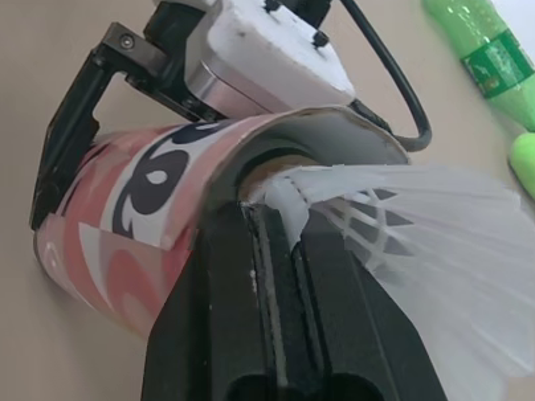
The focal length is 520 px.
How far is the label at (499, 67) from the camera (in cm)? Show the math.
Actual size ≈ 5.6 cm
Opposite edges: (485, 45), (512, 86)
Size in pixels = √((512 - 485)² + (86 - 45)²) = 49 px
Distance = focal length × actual size / size in pixels = 520 × 5.6 / 49 = 59.4 cm
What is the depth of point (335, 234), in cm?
7.8
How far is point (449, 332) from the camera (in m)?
0.11
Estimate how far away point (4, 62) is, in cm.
24.7
